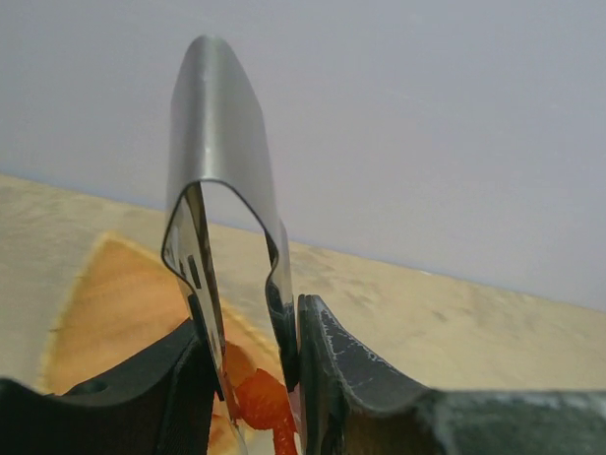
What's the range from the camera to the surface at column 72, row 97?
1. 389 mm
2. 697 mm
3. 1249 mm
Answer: 1.
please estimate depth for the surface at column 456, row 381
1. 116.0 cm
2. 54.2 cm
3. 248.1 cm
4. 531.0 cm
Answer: 2.
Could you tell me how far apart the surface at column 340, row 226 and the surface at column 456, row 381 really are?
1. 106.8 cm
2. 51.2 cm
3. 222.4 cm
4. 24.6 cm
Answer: 4.
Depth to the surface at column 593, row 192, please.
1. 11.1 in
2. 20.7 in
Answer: 2.
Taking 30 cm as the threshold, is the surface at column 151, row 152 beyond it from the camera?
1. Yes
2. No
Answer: 1.
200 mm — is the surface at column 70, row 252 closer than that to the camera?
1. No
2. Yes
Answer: 1.
